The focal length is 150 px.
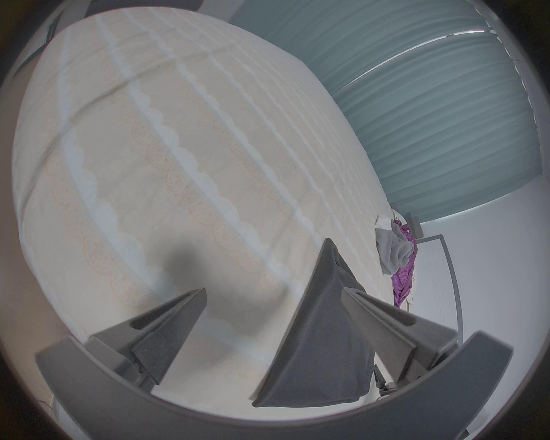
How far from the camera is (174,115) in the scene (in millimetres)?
109

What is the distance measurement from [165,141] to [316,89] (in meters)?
0.837

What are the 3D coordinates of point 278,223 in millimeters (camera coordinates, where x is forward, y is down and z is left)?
(162, 3, -4)

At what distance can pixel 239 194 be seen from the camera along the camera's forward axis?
5.44 inches

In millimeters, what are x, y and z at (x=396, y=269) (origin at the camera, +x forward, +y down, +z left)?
(394, 162, -405)

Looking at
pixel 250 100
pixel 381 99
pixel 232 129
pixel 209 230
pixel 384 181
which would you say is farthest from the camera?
pixel 384 181

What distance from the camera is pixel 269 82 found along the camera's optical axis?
0.828ft

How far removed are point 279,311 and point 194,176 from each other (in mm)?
146

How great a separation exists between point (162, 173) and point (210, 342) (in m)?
0.132

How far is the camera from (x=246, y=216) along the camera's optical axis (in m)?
0.137

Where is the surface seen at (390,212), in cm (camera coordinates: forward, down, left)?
(102.7, -6.2, -95.2)

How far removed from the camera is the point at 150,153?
0.090 m

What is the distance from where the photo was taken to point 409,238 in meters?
0.476

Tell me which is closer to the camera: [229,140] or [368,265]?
[229,140]

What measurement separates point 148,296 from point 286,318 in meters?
0.124

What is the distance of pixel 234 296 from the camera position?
0.108 meters

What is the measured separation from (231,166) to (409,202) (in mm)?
1976

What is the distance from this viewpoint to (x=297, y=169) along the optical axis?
0.216 meters

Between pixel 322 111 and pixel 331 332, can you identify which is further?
pixel 322 111

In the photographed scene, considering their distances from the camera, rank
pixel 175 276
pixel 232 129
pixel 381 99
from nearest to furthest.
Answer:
pixel 175 276
pixel 232 129
pixel 381 99

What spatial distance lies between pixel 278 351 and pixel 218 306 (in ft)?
0.264

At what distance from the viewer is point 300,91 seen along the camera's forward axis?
0.369 metres

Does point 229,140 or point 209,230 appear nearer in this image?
point 209,230
